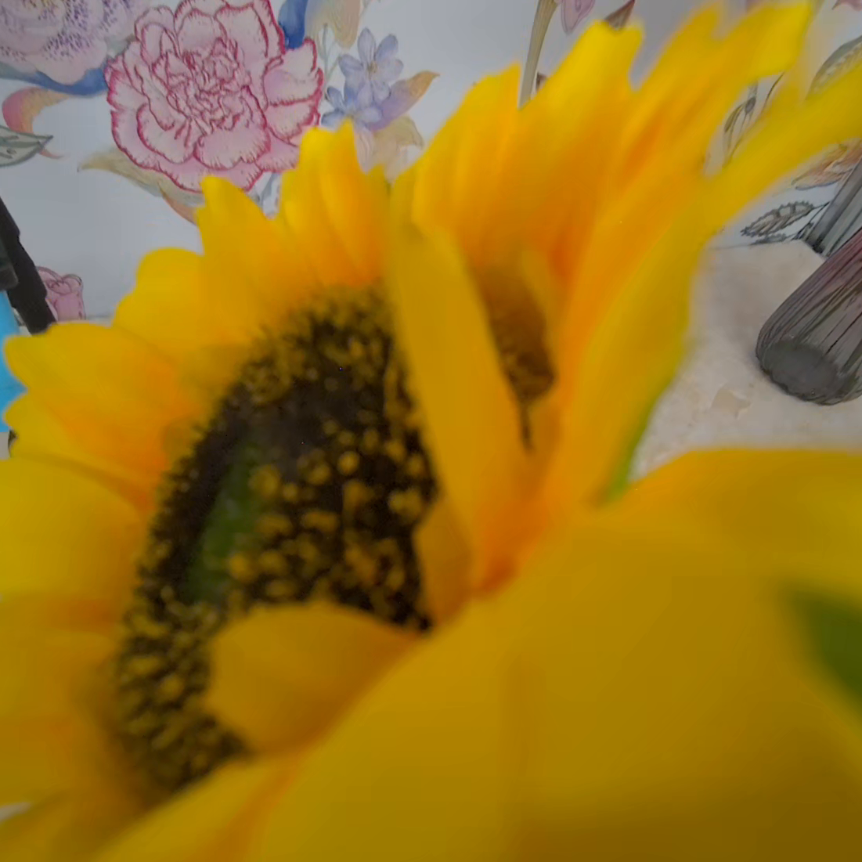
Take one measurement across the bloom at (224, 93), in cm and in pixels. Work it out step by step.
Real size: about 15.2 cm
Edge pixels: (108, 97), (319, 91)
Size in pixels = sqrt((319 - 108)^2 + (97 - 91)^2) = 211 px
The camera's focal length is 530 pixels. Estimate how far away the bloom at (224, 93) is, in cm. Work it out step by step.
Depth = focal length * real size / size in pixels = 530 * 15.2 / 211 = 38.2 cm
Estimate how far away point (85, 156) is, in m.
0.397
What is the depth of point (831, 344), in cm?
45.9
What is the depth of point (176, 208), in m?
0.443
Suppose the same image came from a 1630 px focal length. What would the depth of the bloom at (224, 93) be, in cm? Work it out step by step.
Depth = focal length * real size / size in pixels = 1630 * 15.2 / 211 = 117.4 cm
